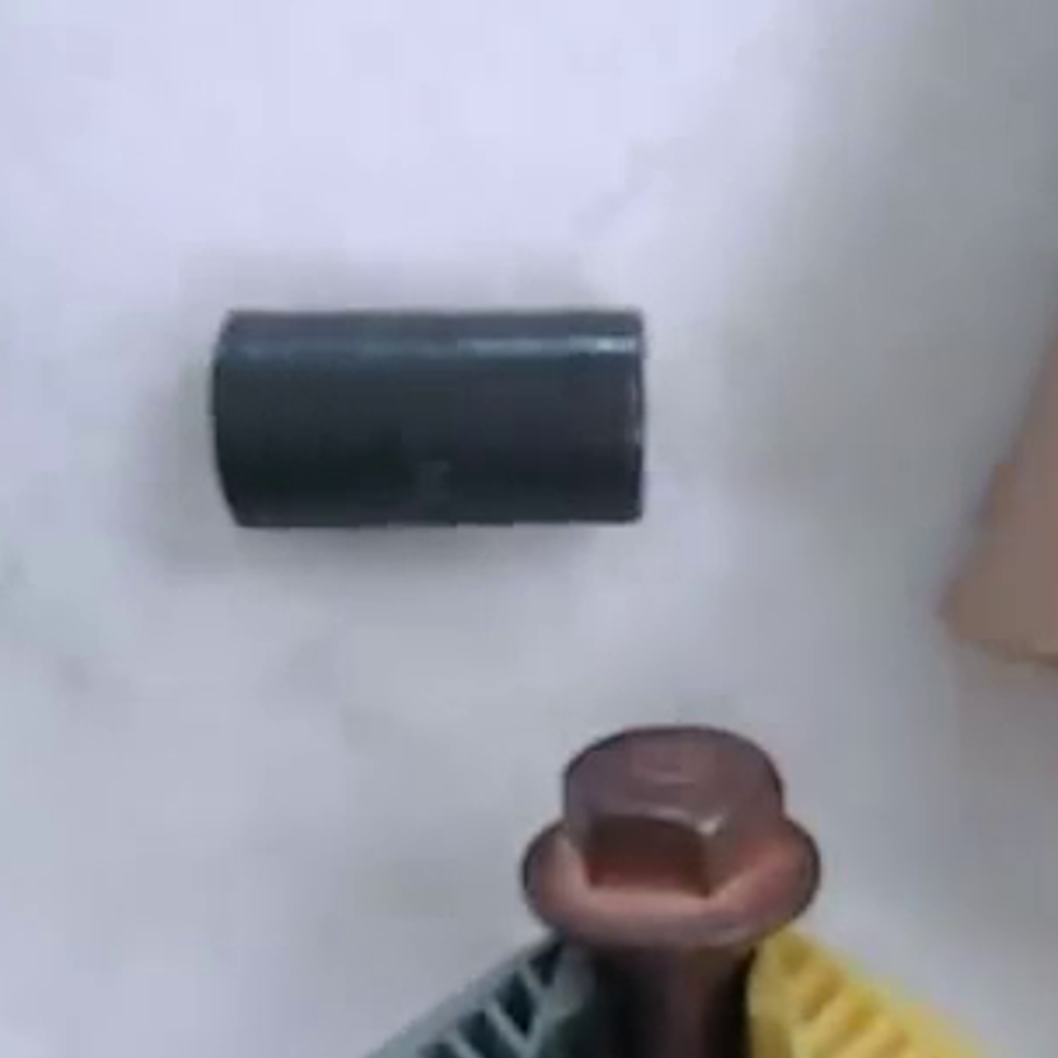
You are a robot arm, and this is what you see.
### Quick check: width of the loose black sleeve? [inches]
roughly 0.7 inches

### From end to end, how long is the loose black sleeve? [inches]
roughly 1.4 inches

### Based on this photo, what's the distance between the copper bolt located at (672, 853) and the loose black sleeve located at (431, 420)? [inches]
roughly 1.7 inches

